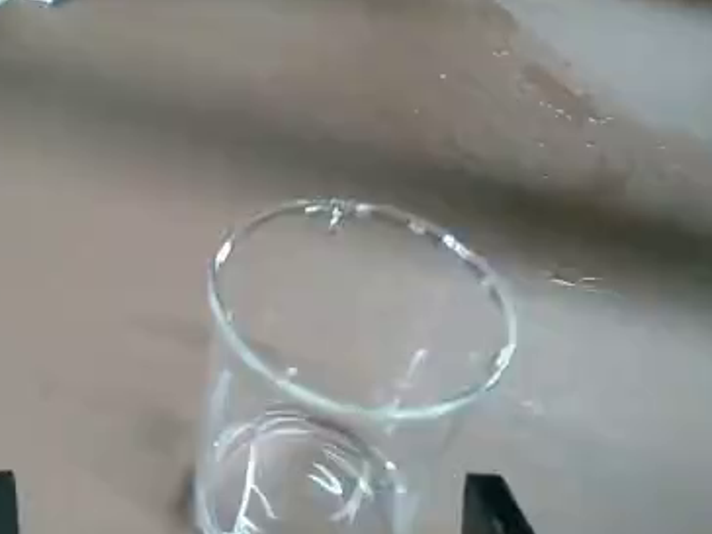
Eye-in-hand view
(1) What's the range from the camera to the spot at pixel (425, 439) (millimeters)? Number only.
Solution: 281
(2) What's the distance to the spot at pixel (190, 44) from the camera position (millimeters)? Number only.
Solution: 600
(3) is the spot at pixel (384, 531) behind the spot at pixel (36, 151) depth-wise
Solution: nope
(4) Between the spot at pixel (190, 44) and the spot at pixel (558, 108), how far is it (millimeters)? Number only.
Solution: 308
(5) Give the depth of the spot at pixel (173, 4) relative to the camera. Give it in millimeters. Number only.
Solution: 654
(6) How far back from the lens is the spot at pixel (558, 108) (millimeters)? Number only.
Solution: 644
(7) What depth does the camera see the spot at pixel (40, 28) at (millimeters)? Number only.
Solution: 567
